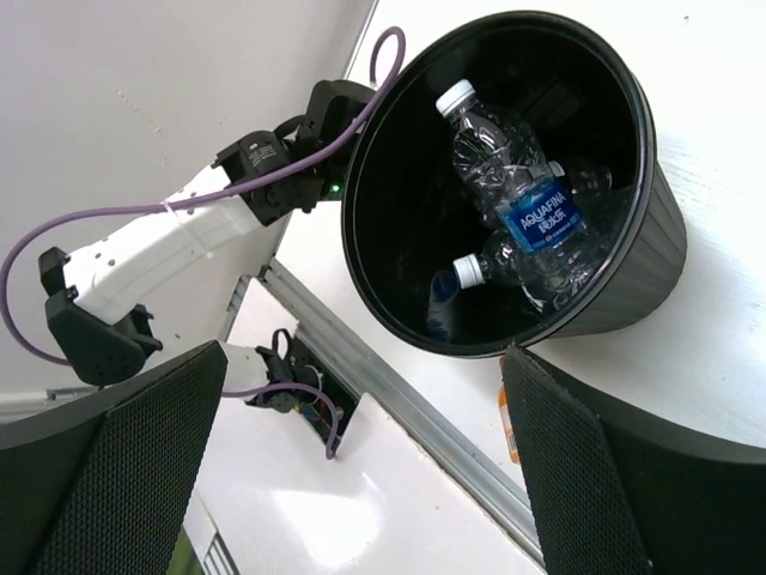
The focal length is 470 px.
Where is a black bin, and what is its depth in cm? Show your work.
Location: (539, 65)
Edges: (343, 235), (655, 142)
Size in pixels = √((655 - 343)² + (235 - 142)²) = 326 px
True size ≈ 23.5 cm
Distance from the camera = focal length · true size / size in pixels = 470 · 23.5 / 326 = 33.9 cm
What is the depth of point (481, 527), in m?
0.572
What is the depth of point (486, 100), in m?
0.397
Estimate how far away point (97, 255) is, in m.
0.448
